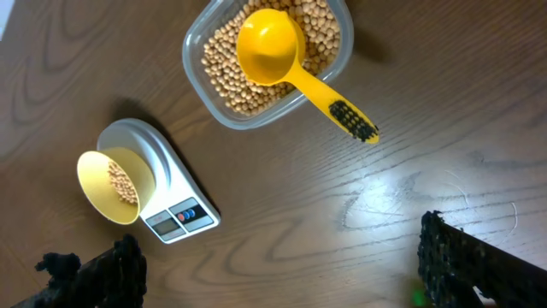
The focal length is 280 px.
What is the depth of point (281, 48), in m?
0.25
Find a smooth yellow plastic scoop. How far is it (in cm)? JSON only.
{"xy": [270, 47], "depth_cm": 25.7}
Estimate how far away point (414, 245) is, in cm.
33.5
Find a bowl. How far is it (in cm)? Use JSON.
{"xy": [122, 212], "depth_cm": 43.0}
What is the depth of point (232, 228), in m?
0.45
